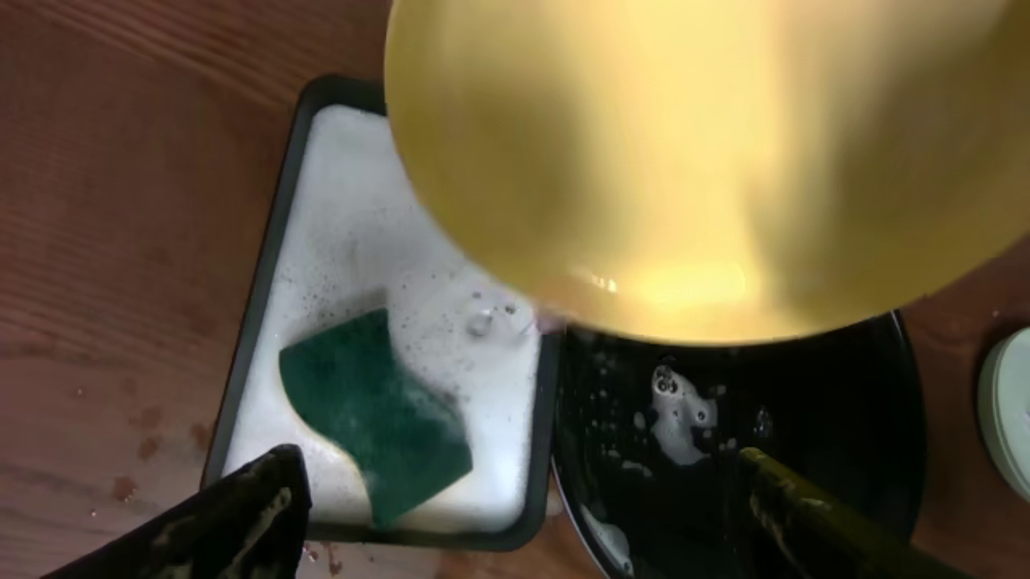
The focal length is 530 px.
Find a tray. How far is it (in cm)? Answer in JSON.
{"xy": [259, 306], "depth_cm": 30.8}
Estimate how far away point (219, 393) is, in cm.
30.6
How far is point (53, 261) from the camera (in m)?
0.29
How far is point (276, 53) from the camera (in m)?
0.36
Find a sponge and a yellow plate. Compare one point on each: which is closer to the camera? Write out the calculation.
Sponge: pixel (379, 420), depth ~ 30.1 cm
Yellow plate: pixel (708, 147), depth ~ 17.0 cm
Depths: 17.0 < 30.1
Answer: yellow plate
